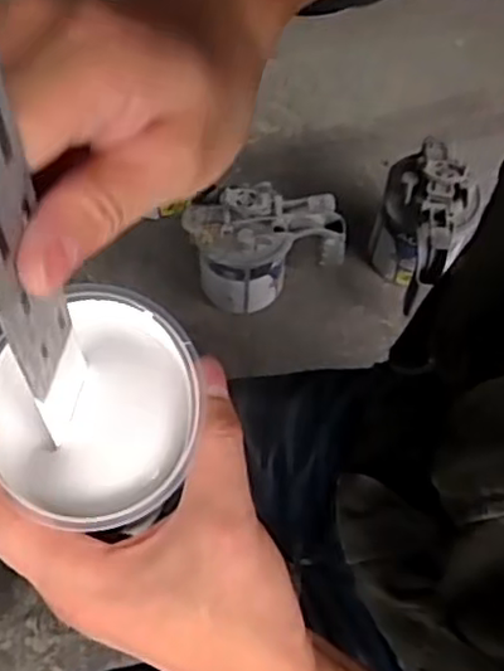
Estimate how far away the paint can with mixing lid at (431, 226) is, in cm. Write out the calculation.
Edges: (434, 137), (406, 316)
Real size ≈ 21.8 cm
Size in the image = √((434 - 406)² + (316 - 137)²) = 181 px
Focal length ≈ 780 px
Depth = focal length × real size / size in the image = 780 × 21.8 / 181 = 93.9 cm
